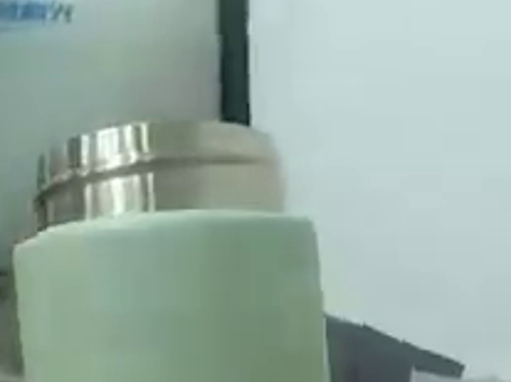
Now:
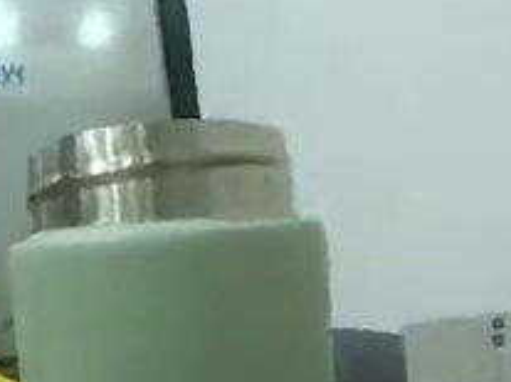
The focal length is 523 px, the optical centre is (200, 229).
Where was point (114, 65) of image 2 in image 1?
[167, 12]
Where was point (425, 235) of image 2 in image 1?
[456, 256]
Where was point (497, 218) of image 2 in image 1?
out of view
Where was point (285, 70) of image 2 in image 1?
[343, 51]
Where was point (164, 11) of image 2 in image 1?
out of view
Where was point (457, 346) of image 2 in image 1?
out of view
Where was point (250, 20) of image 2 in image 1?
out of view
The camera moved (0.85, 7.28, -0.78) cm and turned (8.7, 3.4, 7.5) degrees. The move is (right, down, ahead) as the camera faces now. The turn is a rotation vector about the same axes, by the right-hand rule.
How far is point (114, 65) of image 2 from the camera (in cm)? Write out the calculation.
In image 1: (167, 12)
Lens distortion: too large to triangulate
Depth by eye ~ 100.8 cm
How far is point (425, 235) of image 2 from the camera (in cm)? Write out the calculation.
In image 1: (456, 256)
Lens distortion: too large to triangulate
Depth by eye ~ 57.2 cm
